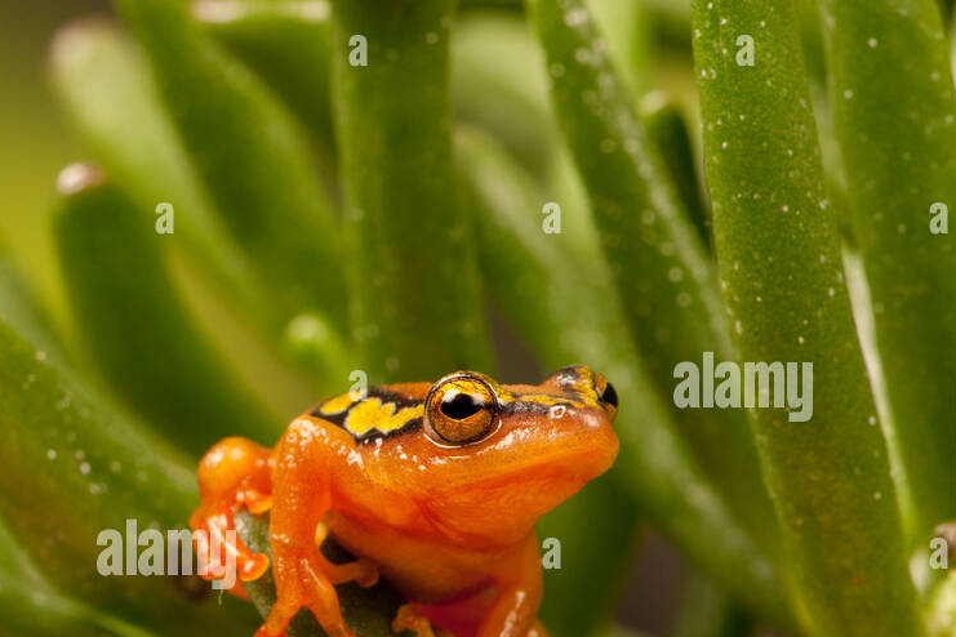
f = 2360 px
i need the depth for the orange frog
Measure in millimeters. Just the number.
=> 103
